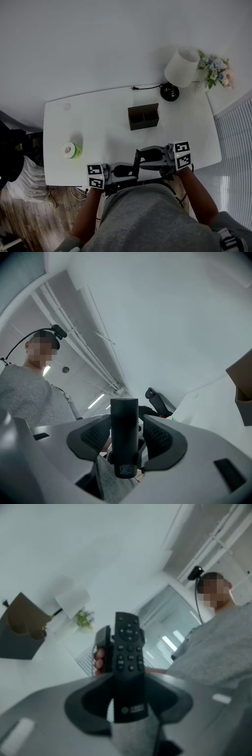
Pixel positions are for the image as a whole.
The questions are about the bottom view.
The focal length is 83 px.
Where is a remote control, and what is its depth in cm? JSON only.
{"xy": [128, 652], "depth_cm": 9.0}
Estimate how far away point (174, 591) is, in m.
1.202
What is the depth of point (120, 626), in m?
0.106
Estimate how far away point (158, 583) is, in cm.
113.1
